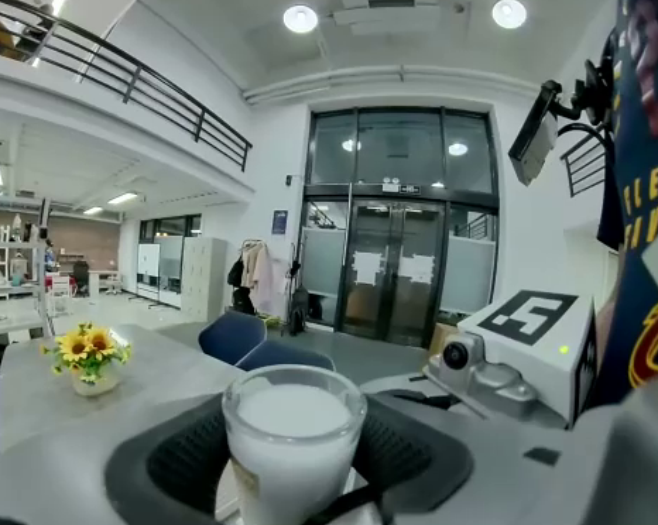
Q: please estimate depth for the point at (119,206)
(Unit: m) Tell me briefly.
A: The point at (119,206) sits about 4.43m away.
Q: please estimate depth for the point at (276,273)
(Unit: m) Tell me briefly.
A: The point at (276,273) sits about 3.82m away.
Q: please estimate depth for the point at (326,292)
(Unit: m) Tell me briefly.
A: The point at (326,292) sits about 4.00m away.
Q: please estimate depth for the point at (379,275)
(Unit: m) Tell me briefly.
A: The point at (379,275) sits about 3.83m away.
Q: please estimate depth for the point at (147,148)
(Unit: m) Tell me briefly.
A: The point at (147,148) sits about 1.98m away.
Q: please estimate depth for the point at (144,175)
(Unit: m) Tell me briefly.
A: The point at (144,175) sits about 2.89m away.
